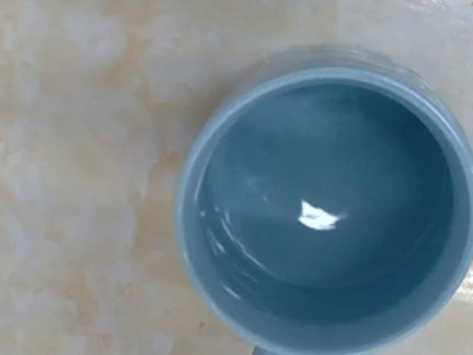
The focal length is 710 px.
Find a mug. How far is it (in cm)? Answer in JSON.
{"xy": [328, 187], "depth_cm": 28.5}
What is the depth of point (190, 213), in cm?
22.6
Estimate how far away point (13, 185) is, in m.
0.322
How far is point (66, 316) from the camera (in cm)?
33.6
